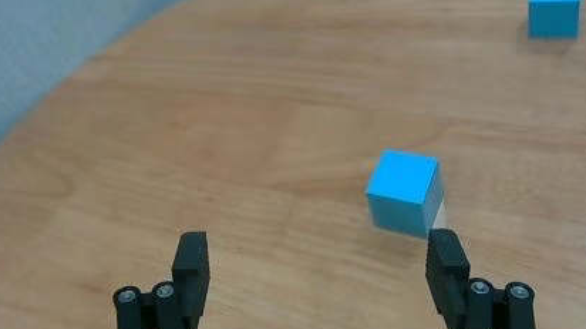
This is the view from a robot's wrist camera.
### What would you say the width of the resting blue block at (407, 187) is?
1.6 inches

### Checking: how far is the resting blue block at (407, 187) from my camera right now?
11.0 inches

